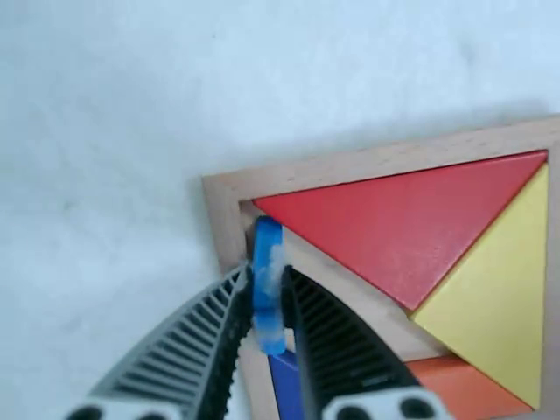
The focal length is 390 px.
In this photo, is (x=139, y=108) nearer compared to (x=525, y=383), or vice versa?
(x=139, y=108)

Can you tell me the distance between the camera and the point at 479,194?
0.432 ft

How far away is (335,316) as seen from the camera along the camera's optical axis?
104mm

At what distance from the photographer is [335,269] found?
0.142 m

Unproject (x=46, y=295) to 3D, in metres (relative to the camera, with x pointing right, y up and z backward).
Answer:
(-0.082, -0.030, -0.140)

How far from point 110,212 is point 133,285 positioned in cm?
2.8

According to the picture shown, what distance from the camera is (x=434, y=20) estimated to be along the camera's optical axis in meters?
0.125

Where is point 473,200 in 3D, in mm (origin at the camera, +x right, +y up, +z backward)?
(65, 3, -132)

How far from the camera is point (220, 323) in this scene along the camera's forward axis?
10.0 cm

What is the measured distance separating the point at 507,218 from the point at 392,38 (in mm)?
72

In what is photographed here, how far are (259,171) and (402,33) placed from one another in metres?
0.063

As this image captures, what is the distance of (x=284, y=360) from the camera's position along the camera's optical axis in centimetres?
14.2

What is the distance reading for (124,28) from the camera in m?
0.120

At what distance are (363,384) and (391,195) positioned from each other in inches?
2.57

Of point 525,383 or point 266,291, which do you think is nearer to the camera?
point 266,291

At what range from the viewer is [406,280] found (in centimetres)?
13.7

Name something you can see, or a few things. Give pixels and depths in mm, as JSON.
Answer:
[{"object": "square wooden tray", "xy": [350, 162], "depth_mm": 128}, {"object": "red triangle", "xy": [394, 219], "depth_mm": 132}, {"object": "yellow triangle", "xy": [490, 307], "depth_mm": 143}]

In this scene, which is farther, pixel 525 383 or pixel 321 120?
pixel 525 383
